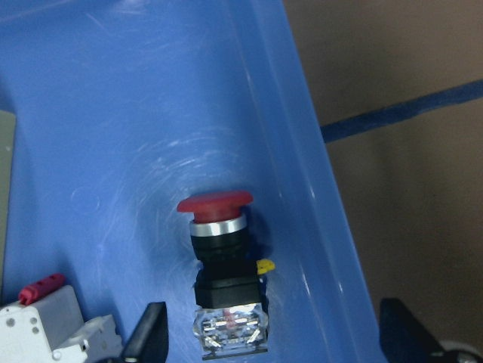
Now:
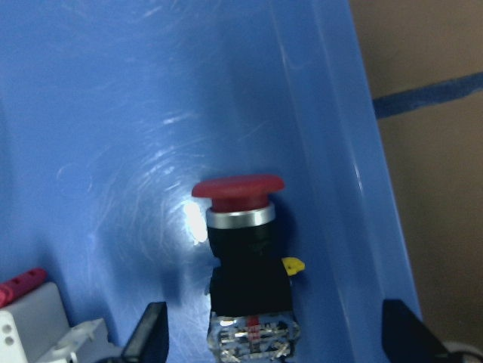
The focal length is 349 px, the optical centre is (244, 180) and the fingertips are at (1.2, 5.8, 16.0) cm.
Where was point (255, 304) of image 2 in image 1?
[231, 298]
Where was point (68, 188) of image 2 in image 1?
[80, 207]
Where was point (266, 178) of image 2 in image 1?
[237, 194]
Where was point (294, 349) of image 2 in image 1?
[267, 334]
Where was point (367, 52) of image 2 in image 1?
[324, 83]
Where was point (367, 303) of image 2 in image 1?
[330, 295]
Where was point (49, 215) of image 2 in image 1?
[65, 229]
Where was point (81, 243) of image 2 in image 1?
[92, 251]
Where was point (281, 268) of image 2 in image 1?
[252, 267]
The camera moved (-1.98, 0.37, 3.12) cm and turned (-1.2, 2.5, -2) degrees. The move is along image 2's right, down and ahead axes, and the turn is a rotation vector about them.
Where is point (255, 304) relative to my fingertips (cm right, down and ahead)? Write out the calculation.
Same point in image 1: (231, 298)
Lens distortion: small
Without the rotation = (231, 298) rotated by (1.2, -2.5, 2) degrees = (212, 289)
Disparity in x = 212 - 255 = -43 px
Pixels from centre = 212 - 244 = -32 px
Depth = (focal length * move right - pixels from centre * move ahead) / disparity = (349 * (-1.98) - (-32) * 3.12) / (-43) = (-691.02 - (-99.84)) / (-43) = -591.18 / (-43) = 13.7 cm
Right of the camera = (x - centre x) * depth / focal length = (255 - 244) * 13.7 / 349 = 0.4 cm
Down from the camera = (y - centre y) * depth / focal length = (304 - 180) * 13.7 / 349 = 4.9 cm
From the fingertips = (right, down, depth) - fingertips = (0.4, 4.9, 13.7) - (1.2, 5.8, 16.0) = (-0.8, -0.9, -2.3) cm
If I closed now, would that point be between the fingertips? maybe
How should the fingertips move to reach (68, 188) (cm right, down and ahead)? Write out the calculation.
Same point in image 1: (80, 207)
Lens distortion: small
Without the rotation = (80, 207) rotated by (1.2, -2.5, 2) degrees = (60, 194)
Disparity in x = 60 - 68 = -8 px, too small to triangulate
Depth ≈ 15.9 cm
Right of the camera = (x - centre x) * depth / focal length = (68 - 244) * 15.9 / 349 = -8.0 cm
Down from the camera = (y - centre y) * depth / focal length = (188 - 180) * 15.9 / 349 = 0.4 cm
From the fingertips = (right, down, depth) - fingertips = (-8.0, 0.4, 15.9) - (1.2, 5.8, 16.0) = (-9.2, -5.4, -0.1) cm
If I closed now, would that point be between the fingertips? no
